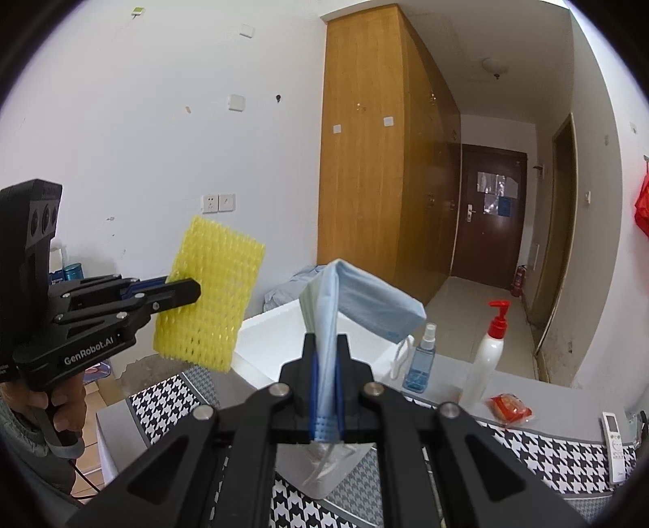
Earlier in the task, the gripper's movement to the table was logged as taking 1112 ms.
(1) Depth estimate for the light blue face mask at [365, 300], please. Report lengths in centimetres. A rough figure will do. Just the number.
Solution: 14
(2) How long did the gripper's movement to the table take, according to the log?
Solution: 1112 ms
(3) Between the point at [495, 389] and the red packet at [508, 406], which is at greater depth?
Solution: point at [495, 389]
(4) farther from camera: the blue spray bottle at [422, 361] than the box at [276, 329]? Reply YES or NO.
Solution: YES
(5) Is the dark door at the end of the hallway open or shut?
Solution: Shut
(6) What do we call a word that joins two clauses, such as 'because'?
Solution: A word that joins two clauses is called a conjunction.
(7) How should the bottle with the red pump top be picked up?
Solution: Grip its body and keep it upright
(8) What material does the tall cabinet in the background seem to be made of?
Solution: Wood
